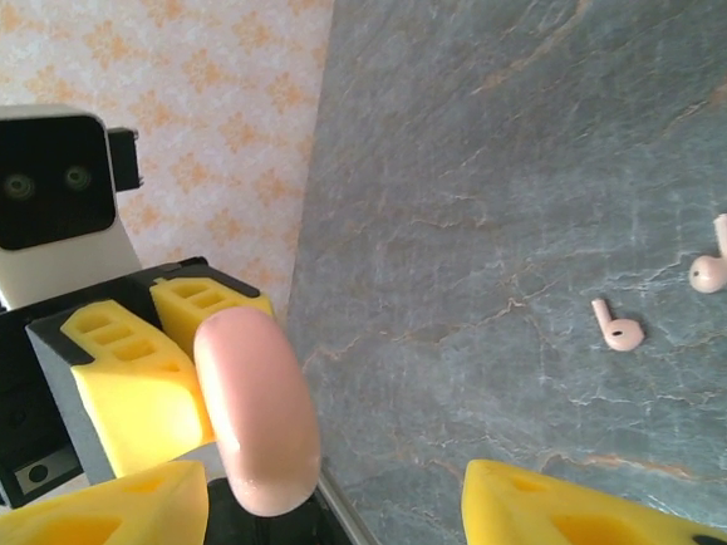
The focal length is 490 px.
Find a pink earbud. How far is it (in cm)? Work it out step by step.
Pixel: (622, 333)
Opposite edges: (595, 316), (638, 344)
Apparent span = sqrt((638 - 595)^2 + (344 - 316)^2) = 51 px
Actual span: about 2.5 cm
Depth = focal length * actual span / apparent span = 490 * 2.5 / 51 = 24.0 cm
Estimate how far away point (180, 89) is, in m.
0.69
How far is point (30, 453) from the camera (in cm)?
16.5
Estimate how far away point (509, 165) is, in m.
0.33
